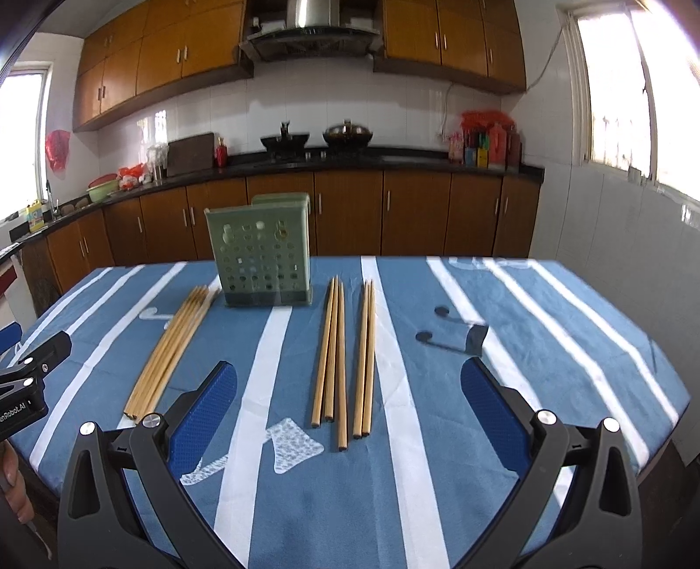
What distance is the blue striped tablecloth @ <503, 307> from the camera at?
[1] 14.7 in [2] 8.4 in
[1]
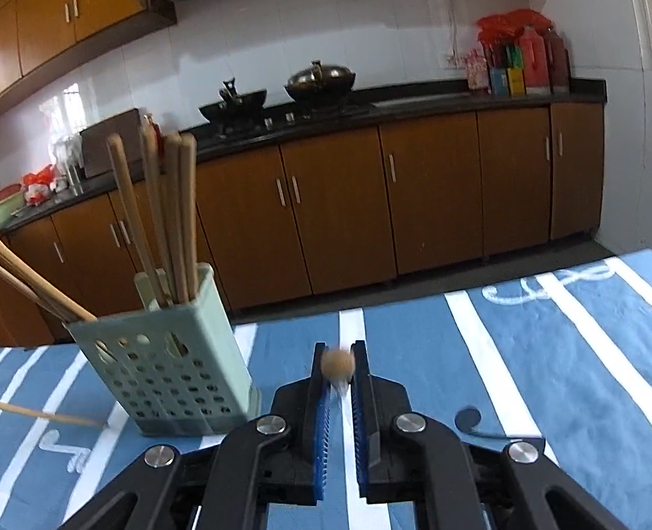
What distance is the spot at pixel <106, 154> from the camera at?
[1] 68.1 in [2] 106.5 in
[1]
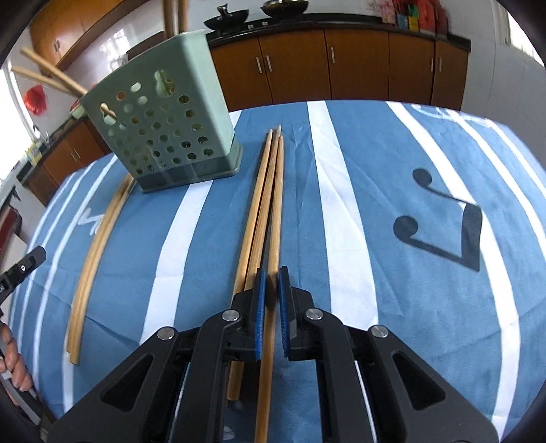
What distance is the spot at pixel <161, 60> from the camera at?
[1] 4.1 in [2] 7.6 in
[1]
